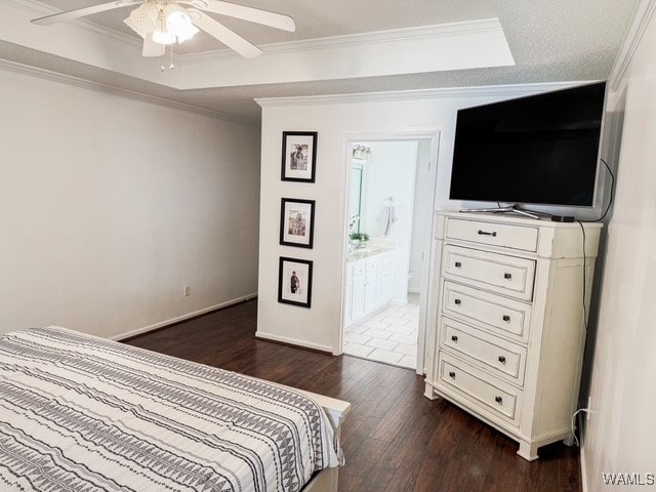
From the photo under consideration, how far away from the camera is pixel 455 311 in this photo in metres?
3.01

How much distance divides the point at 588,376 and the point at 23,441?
307 centimetres

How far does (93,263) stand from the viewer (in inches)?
153

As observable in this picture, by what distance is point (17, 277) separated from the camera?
132 inches

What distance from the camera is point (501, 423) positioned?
8.79 feet

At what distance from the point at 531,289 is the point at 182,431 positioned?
6.50 ft

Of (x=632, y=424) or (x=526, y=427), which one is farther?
(x=526, y=427)

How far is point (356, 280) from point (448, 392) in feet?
6.37

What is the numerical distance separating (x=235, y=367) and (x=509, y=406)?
2210 millimetres

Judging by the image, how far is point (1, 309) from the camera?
327cm

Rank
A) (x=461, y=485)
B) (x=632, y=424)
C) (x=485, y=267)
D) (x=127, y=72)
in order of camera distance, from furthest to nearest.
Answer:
(x=127, y=72), (x=485, y=267), (x=461, y=485), (x=632, y=424)

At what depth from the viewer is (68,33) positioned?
2.99 meters

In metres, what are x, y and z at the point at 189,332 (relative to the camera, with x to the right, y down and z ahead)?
(-1.47, 0.92, 4.54)

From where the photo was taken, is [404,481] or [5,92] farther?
[5,92]

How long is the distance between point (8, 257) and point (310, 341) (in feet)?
8.53

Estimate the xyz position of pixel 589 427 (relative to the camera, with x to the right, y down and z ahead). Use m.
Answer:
(1.44, 1.00, 2.36)

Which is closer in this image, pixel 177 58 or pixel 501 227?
pixel 501 227

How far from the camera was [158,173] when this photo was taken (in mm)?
4426

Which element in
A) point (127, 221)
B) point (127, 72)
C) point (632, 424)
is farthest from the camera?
point (127, 221)

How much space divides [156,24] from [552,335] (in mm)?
2603

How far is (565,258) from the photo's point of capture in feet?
7.98

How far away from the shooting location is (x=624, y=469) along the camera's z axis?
1.28 meters

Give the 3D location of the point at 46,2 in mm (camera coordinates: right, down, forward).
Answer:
(-1791, -1550, 2727)
